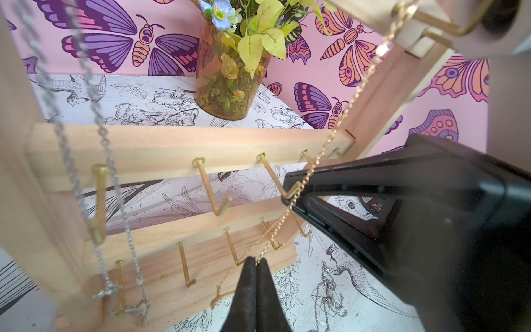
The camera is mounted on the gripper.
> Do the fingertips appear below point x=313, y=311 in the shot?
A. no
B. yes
A
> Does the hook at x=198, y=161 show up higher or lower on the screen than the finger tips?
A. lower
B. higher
B
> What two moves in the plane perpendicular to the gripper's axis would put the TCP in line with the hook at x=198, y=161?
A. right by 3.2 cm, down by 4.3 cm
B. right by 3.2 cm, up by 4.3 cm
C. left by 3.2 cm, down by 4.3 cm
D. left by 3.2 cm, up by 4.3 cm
D
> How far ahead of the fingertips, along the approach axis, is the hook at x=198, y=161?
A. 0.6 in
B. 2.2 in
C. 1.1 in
C
